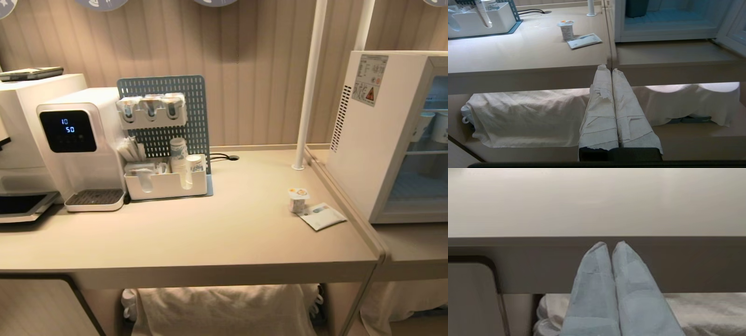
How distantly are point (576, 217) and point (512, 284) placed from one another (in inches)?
5.04

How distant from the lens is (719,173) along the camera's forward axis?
0.62m

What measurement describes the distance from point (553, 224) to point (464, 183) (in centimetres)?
18.9

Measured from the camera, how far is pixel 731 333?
2.566 ft

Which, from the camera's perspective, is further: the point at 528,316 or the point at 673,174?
the point at 528,316

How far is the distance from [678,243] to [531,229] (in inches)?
7.35

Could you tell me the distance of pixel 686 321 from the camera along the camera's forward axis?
786mm

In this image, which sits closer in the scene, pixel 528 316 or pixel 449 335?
pixel 449 335

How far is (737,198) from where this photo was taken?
0.56m

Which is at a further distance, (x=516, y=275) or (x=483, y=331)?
(x=483, y=331)

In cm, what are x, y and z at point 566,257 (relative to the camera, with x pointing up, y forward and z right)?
(-0.7, 48.9, -3.9)

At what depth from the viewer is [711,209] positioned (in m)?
0.53

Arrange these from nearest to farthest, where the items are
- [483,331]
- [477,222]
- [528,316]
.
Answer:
[477,222] → [483,331] → [528,316]

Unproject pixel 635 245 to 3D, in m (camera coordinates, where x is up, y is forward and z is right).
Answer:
(0.007, 0.480, 0.048)

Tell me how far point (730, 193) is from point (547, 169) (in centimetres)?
28.6

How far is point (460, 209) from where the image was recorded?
0.52m

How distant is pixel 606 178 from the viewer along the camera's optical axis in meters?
0.60

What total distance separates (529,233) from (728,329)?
0.51 meters

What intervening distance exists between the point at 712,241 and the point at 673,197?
0.11m

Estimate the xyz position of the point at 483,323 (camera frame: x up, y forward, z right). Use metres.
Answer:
(-0.107, 0.554, -0.171)

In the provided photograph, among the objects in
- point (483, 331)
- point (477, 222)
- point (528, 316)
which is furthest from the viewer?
point (528, 316)

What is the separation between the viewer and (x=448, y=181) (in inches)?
23.12

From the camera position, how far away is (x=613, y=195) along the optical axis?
55.8 centimetres
